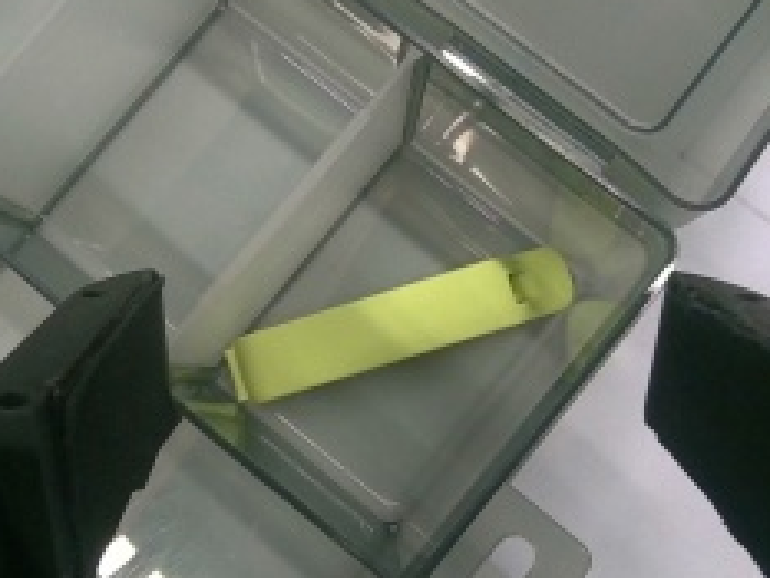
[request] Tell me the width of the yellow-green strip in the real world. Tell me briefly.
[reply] A grasp on the yellow-green strip requires a jaw opening of about 1.3 cm.
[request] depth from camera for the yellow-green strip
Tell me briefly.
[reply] The z-distance from the camera to the yellow-green strip is 13.1 cm.
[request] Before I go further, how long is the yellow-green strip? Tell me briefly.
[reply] The true length of the yellow-green strip, not its pixel size, is 6.7 cm.
